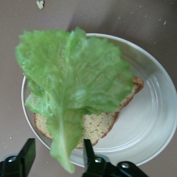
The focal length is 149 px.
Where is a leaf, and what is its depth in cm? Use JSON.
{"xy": [72, 76], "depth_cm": 14.5}
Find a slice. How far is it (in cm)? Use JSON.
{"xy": [99, 124], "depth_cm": 19.4}
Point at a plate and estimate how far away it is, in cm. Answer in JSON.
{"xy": [153, 114], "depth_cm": 18.2}
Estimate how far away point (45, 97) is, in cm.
16.2
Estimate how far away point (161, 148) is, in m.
0.182
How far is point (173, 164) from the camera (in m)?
0.215
